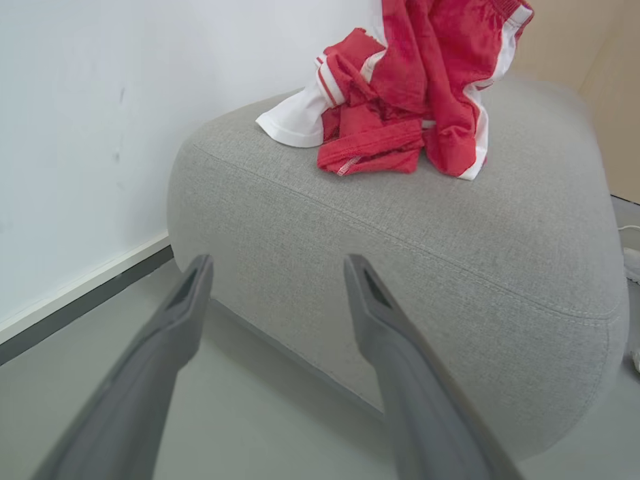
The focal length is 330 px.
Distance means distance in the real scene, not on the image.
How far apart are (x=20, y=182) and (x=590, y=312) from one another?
0.634 meters

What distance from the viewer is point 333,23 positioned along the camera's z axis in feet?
2.806

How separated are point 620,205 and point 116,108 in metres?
1.643

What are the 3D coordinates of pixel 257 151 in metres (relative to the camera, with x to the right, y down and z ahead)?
(-0.075, -0.107, 0.396)

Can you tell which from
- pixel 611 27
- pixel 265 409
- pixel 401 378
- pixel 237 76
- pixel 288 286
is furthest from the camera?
pixel 611 27

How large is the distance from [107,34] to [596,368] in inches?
25.70

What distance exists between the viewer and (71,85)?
0.384 metres

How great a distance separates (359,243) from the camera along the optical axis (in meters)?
0.340

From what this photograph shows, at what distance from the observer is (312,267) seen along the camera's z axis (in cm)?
36.2

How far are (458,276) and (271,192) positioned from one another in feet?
0.684

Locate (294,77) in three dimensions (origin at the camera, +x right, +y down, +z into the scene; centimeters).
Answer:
(-6.1, -39.2, 79.9)

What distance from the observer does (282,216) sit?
36.7 cm

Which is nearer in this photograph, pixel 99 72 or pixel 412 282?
pixel 412 282

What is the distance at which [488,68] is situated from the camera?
14.07 inches

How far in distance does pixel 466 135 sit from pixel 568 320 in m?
0.201

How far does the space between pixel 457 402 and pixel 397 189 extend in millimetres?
308

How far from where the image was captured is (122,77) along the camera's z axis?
1.442 feet

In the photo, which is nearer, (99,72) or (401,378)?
(401,378)

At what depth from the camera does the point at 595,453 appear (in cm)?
52.7

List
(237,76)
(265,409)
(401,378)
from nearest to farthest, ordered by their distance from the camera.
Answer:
(401,378)
(265,409)
(237,76)

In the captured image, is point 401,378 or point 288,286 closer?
point 401,378

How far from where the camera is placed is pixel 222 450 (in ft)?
1.379

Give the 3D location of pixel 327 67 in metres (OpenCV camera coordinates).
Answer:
(0.007, -0.182, 0.355)
